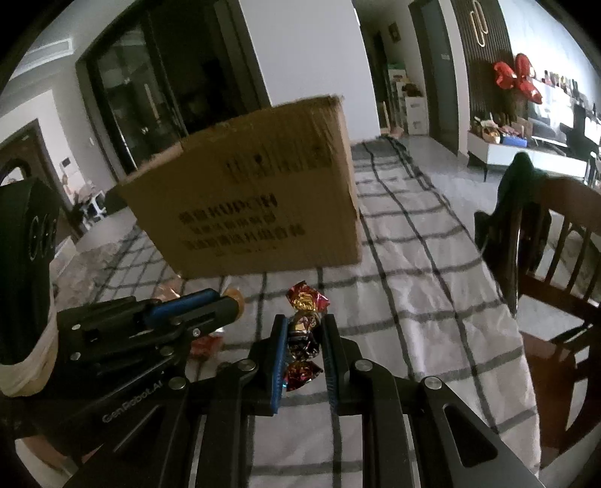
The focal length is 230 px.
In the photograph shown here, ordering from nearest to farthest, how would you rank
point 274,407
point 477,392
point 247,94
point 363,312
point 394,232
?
point 274,407 < point 477,392 < point 363,312 < point 394,232 < point 247,94

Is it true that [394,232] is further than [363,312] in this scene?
Yes

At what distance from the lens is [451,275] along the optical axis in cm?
18.5

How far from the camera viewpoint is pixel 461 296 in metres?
0.166

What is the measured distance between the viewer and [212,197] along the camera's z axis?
182 mm

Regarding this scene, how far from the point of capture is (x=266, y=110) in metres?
0.249

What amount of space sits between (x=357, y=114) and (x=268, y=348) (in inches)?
54.27

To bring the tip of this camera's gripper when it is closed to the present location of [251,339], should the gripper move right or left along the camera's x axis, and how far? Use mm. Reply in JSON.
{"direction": "left", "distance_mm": 48}

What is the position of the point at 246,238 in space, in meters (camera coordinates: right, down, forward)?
(-0.054, -0.019, 0.214)

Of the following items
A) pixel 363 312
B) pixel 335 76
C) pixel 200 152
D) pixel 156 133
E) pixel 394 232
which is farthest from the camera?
pixel 156 133

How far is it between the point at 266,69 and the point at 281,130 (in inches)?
50.58

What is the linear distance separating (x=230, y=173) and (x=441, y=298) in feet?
0.661

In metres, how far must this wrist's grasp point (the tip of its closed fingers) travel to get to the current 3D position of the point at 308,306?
0.009

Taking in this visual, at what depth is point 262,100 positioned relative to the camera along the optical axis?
109.5cm

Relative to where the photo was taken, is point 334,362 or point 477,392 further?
point 477,392

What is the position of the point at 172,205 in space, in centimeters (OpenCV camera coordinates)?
(-12.5, -5.0, 19.1)

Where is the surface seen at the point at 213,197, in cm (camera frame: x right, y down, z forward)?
(-7.7, -5.2, 18.2)

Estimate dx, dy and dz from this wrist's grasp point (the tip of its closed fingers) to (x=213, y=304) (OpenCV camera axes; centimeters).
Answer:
(-5.5, -0.9, 0.0)

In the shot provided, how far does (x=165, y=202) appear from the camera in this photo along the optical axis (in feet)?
0.617

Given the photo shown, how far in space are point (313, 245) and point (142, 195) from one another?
0.179 m

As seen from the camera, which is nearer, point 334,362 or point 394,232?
point 334,362

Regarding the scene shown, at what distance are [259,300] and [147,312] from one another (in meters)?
0.120

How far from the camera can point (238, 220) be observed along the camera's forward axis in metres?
0.199

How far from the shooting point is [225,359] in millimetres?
181

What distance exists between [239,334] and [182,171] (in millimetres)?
152

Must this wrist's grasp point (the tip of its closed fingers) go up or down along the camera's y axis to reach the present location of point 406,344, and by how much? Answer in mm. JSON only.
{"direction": "down", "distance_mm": 26}

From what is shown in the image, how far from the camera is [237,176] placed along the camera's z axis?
0.167 m
